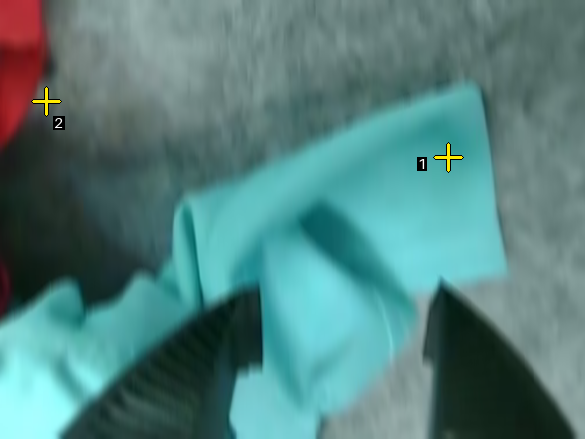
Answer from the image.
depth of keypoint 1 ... 149 mm
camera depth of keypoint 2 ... 162 mm
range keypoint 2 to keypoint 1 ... 122 mm
